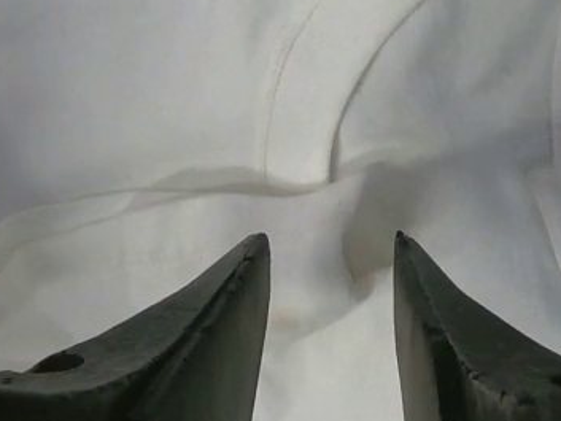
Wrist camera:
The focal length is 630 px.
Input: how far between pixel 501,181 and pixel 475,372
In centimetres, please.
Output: 10.9 cm
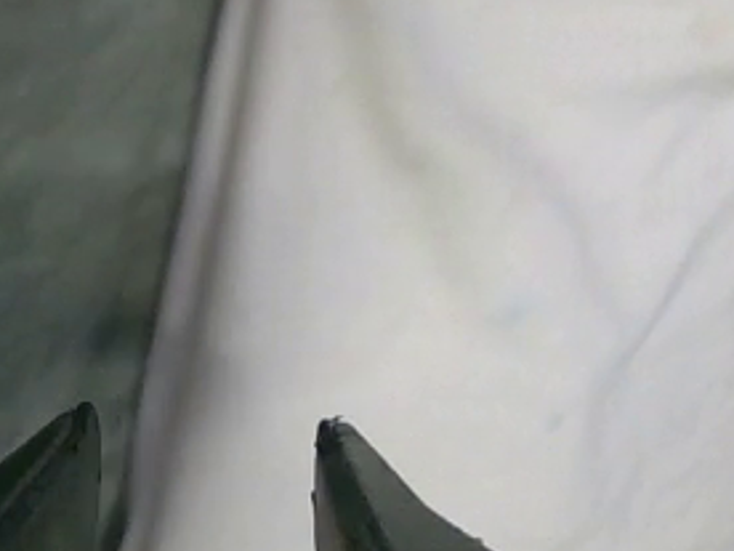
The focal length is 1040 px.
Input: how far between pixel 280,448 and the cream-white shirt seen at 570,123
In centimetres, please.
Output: 9.4 cm
